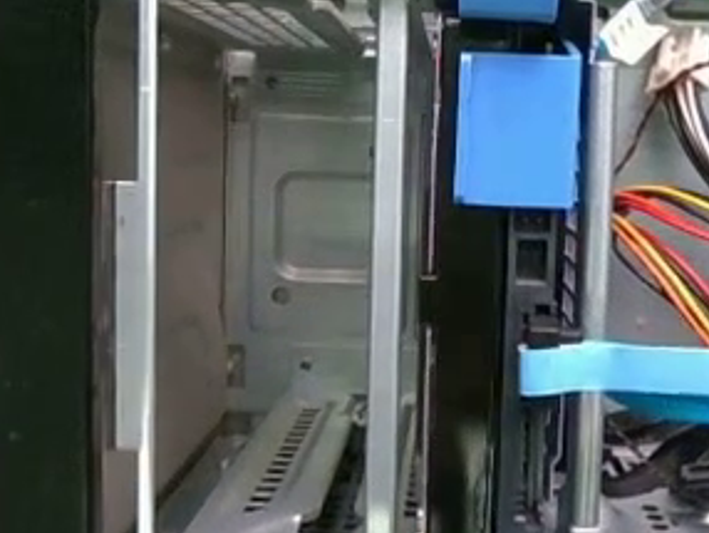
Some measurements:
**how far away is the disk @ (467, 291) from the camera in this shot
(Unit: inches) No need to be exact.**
Roughly 7 inches.

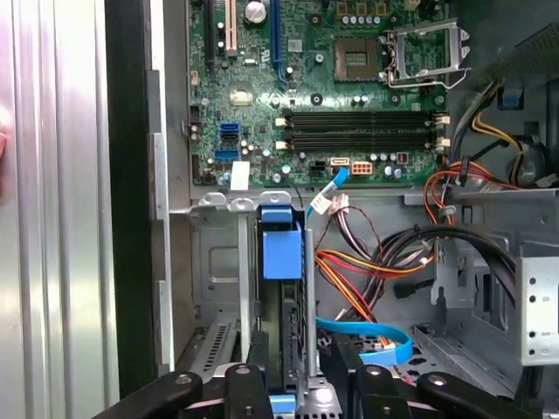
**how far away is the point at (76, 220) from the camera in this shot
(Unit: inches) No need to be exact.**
Roughly 14 inches.

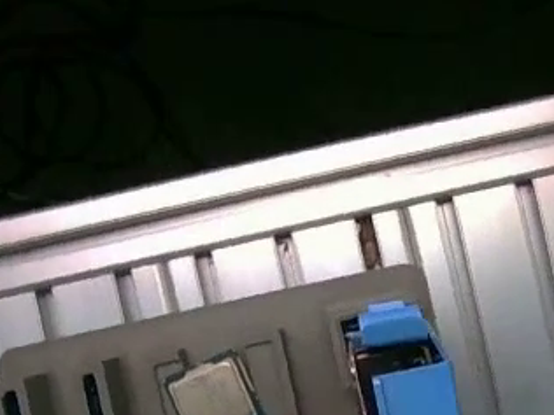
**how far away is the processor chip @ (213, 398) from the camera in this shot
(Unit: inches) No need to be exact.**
Roughly 12 inches.

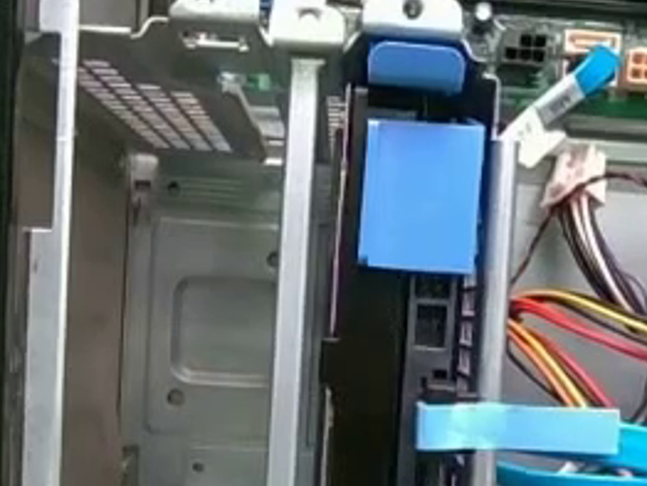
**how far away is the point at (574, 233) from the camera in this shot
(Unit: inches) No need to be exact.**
Roughly 12 inches.

